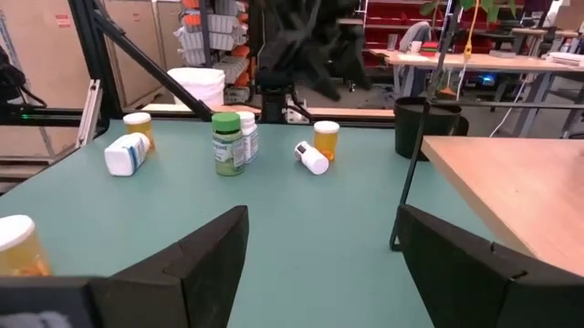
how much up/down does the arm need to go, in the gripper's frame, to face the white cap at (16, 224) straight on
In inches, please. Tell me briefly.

Roughly 3.5 inches down.

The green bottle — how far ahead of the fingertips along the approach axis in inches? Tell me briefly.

Close to 13.7 inches.

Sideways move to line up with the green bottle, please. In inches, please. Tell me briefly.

Roughly 4.4 inches left.

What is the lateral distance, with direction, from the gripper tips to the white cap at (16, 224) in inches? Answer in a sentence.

It comes to 10.4 inches left.

